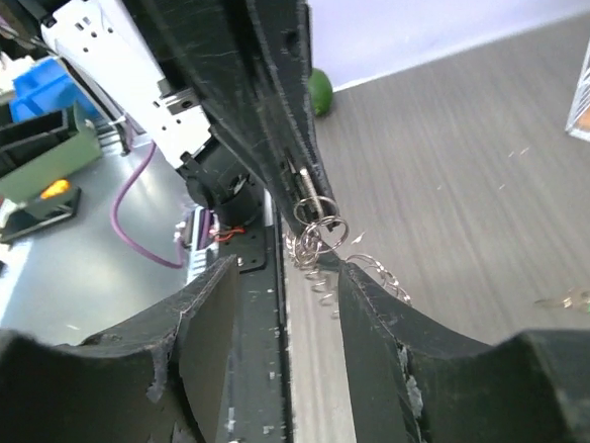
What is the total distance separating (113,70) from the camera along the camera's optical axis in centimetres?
41.4

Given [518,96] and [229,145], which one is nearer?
[229,145]

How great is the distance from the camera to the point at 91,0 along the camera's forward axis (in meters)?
0.401

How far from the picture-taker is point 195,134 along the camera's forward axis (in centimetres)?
45.7

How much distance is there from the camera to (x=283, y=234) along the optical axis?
0.546 meters

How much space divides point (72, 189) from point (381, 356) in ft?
2.617

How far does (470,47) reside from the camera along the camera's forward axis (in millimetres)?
655

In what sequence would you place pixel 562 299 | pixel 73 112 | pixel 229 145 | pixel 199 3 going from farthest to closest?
pixel 73 112 > pixel 562 299 > pixel 229 145 > pixel 199 3

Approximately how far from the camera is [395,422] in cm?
6.7

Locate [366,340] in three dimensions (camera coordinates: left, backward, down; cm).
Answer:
(-1.6, -8.9, 2.7)

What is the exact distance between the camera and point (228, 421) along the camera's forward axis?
1.373 feet

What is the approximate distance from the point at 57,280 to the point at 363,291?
2.175 ft

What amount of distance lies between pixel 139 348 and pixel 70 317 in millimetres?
609

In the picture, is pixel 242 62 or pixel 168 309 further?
pixel 242 62

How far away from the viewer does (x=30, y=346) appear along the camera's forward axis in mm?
37

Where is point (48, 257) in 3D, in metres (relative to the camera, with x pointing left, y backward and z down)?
(0.420, -0.669, 0.061)

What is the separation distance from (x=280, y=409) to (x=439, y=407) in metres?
0.396

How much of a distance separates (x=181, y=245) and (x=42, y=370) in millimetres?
568

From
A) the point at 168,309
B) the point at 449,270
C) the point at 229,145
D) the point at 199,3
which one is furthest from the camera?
the point at 449,270

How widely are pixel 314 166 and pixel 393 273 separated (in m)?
0.326

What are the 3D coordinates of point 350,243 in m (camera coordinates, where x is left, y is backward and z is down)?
(-0.070, -0.504, 0.028)

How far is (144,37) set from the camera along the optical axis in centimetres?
14.5

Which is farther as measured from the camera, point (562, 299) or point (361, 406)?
point (562, 299)
